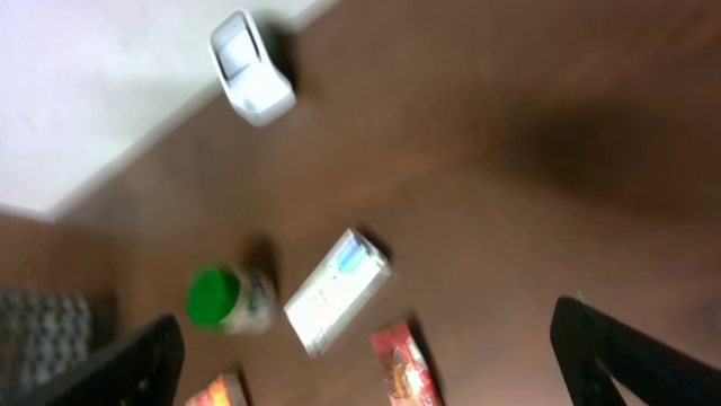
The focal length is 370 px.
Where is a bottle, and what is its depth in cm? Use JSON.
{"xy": [231, 293], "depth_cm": 39.3}
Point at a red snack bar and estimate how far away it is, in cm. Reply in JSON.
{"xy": [407, 371], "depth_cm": 33.6}
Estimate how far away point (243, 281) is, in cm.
41.4
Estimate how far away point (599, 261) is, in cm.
28.8
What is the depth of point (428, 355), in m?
0.338
